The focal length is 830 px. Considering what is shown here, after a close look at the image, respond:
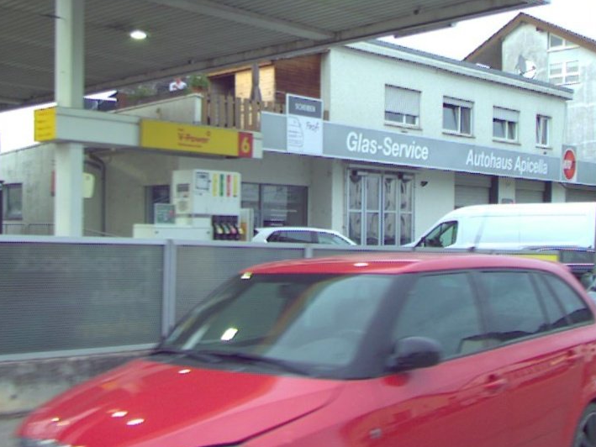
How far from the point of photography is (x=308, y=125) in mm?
22419

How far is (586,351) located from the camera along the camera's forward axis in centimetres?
511

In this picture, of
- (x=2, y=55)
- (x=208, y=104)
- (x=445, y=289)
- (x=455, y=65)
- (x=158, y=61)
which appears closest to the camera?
(x=445, y=289)

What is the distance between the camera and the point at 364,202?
26222 millimetres

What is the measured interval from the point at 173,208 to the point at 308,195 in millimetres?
12414

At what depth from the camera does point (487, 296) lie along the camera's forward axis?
14.9 ft

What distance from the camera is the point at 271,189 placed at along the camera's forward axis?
2672cm

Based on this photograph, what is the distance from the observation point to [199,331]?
437 centimetres

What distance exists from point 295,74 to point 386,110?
12.8 feet

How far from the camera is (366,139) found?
2457 centimetres

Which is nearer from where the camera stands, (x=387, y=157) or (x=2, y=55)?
(x=2, y=55)

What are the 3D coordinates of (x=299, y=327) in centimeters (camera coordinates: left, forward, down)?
(0, 539, 64)

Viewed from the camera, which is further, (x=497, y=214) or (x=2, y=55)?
(x=497, y=214)

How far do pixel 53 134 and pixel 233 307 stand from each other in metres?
7.89

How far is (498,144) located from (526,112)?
403cm

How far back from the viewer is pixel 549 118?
3582 centimetres

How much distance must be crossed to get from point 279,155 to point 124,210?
4.81 m

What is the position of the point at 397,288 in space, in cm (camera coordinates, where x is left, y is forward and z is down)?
(-45, 402, 30)

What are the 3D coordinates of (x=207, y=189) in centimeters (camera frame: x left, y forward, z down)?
(152, 1378, -55)

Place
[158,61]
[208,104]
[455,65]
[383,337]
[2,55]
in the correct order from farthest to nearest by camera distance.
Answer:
[455,65] → [208,104] → [158,61] → [2,55] → [383,337]

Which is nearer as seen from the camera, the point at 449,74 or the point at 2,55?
the point at 2,55

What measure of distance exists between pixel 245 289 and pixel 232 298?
184 mm

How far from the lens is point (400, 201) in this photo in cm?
2754
